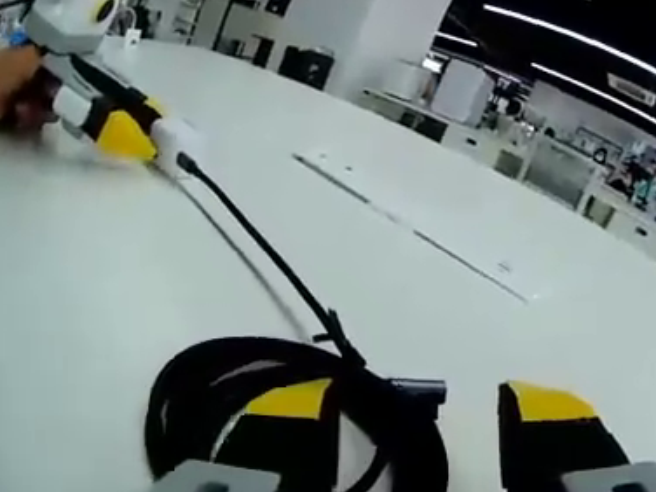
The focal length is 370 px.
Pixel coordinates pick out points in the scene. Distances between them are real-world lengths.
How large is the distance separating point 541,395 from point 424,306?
0.133m

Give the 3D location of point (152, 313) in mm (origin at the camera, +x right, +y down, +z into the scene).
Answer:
(-81, 30, 154)

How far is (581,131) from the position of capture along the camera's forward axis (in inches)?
164.88

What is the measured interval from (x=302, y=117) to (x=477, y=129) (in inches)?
74.14

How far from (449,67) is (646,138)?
13.010 ft

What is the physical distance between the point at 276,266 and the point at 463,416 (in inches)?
4.73

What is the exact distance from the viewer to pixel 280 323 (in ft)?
0.573

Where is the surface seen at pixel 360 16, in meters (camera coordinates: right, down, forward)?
(0.163, -1.782, 2.497)

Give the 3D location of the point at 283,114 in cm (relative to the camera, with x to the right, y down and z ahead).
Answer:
(-8.4, -22.2, 60.8)

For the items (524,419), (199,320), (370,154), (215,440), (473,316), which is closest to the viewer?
(524,419)

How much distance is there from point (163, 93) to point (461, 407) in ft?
1.925

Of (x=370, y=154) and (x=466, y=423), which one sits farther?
(x=370, y=154)

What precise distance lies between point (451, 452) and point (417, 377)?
0.043 metres

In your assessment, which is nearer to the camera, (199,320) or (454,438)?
(454,438)

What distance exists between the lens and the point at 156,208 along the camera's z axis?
23.0 centimetres

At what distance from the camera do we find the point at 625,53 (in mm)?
2978

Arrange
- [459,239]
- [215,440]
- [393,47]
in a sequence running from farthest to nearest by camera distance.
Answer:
[393,47] > [459,239] > [215,440]

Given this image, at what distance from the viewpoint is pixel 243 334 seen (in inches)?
6.36

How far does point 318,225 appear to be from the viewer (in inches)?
11.03

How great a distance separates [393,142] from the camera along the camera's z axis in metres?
0.680

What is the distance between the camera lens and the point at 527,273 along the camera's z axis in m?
0.307

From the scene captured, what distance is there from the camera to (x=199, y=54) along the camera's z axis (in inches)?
44.90
